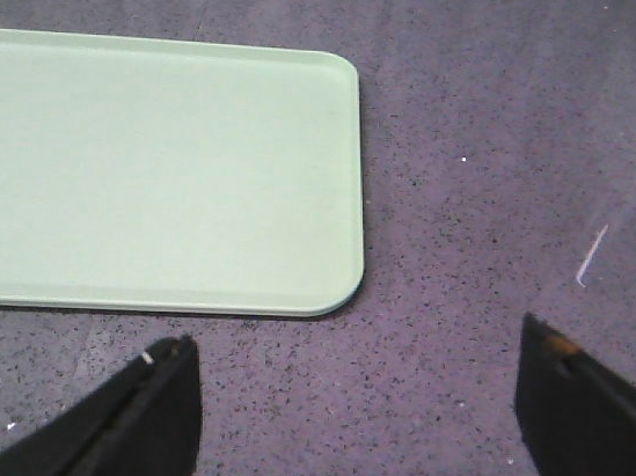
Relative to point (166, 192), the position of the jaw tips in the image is lower.
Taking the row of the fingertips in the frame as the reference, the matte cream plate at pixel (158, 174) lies above it.
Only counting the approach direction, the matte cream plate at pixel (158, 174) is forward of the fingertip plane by 27.2 cm.
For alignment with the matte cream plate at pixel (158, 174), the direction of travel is left.
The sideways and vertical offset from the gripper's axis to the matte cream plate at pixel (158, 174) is 13.0 cm to the left and 3.6 cm down.
